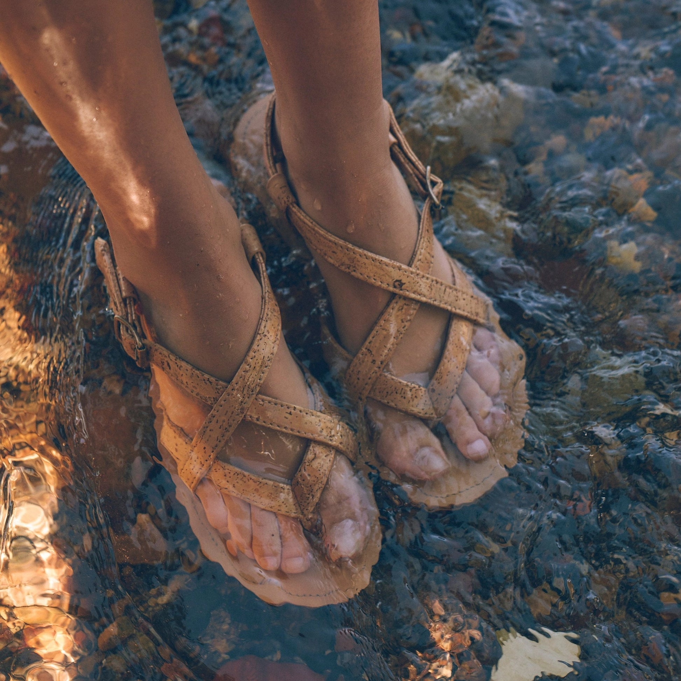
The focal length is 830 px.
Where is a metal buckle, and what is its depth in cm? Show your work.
Location: (430, 189)
Endpoints: (426, 167), (436, 208)
Apparent size = √((436 − 426)² + (208 − 167)²) = 42 px
True size ≈ 2.0 cm
Depth = focal length × true size / apparent size = 830 × 2.0 / 42 = 39.5 cm
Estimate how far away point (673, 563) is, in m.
0.35
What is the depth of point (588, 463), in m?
0.38
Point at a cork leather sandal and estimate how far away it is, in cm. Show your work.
Location: (398, 314)
Endpoints: (261, 99), (496, 481)
Apparent size = √((496 − 261)² + (481 − 99)²) = 448 px
True size ≈ 20.7 cm
Depth = focal length × true size / apparent size = 830 × 20.7 / 448 = 38.4 cm
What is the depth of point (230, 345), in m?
0.35
